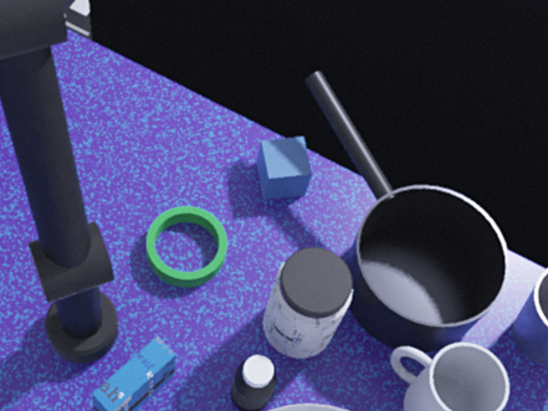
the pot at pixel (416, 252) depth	110.7 cm.
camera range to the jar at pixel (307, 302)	91.5 cm.
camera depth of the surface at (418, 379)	98.1 cm.
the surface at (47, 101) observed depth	67.5 cm.
